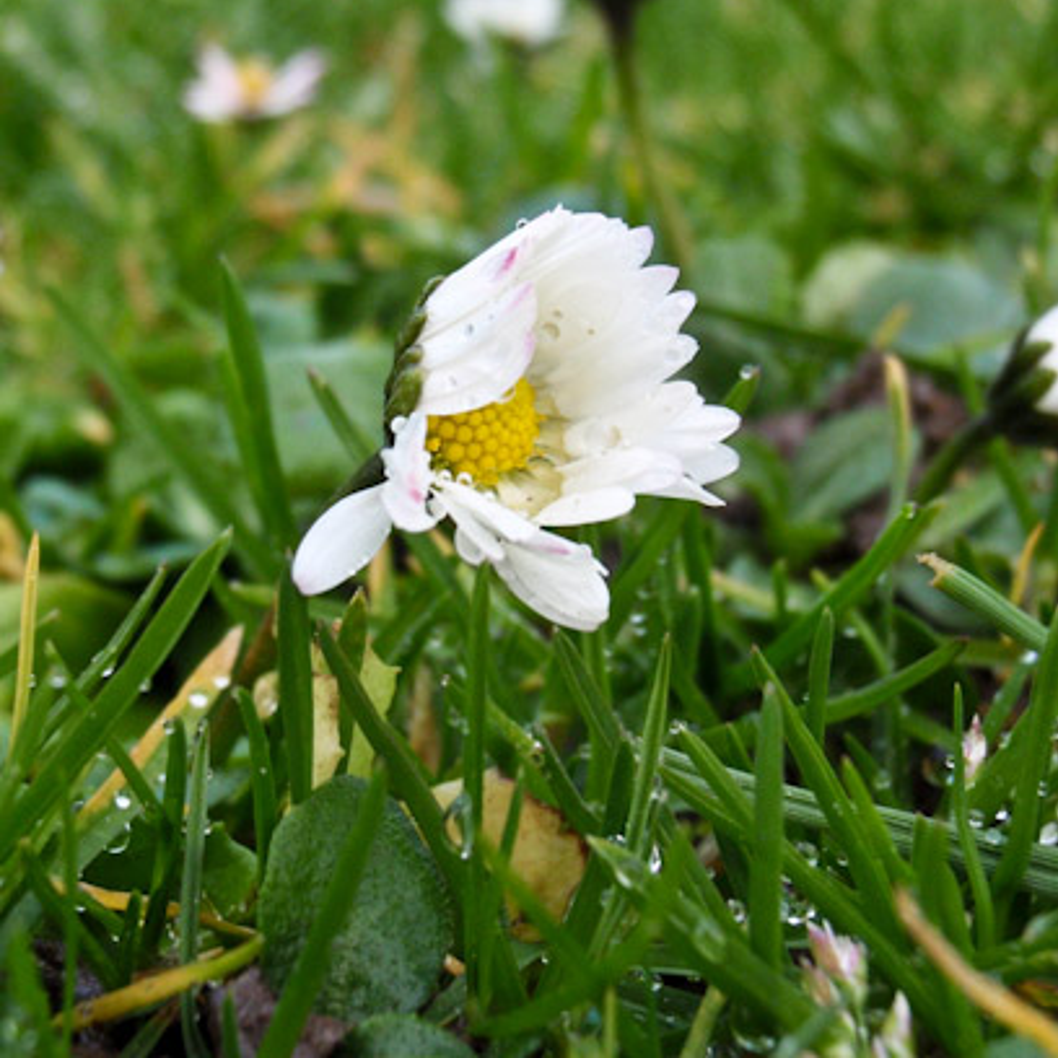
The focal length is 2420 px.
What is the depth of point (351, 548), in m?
0.132
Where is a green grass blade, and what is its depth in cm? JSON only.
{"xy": [768, 836], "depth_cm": 12.6}
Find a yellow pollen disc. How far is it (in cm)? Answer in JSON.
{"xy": [486, 436], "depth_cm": 14.0}
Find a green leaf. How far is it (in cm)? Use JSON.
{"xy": [353, 903], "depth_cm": 13.1}
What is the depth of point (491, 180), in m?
0.298
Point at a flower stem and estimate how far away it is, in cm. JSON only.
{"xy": [644, 151], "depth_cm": 23.2}
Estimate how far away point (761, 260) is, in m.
0.230
